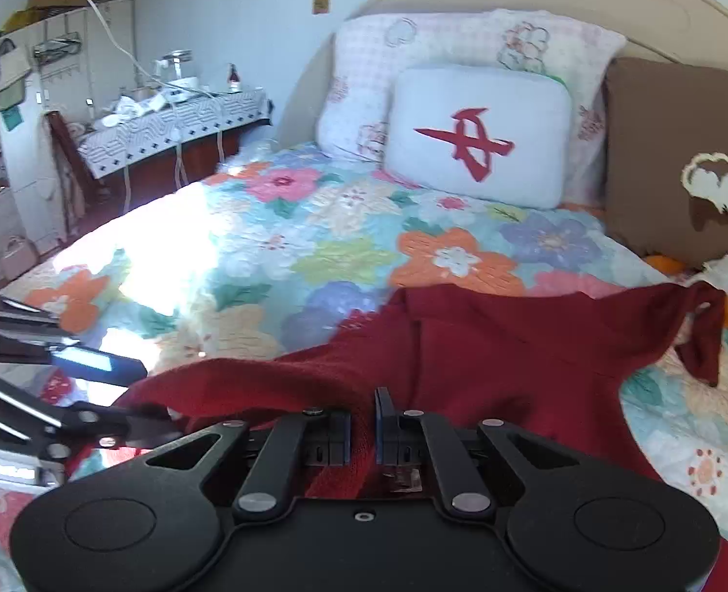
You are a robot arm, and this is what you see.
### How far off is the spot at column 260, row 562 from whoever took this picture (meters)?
0.041 meters

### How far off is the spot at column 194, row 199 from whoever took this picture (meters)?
0.629 meters

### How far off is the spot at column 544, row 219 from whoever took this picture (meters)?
0.507 meters

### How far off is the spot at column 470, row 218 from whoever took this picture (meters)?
0.528 meters

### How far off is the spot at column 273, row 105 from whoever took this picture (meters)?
1.198 meters

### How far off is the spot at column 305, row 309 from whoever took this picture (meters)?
0.388 meters

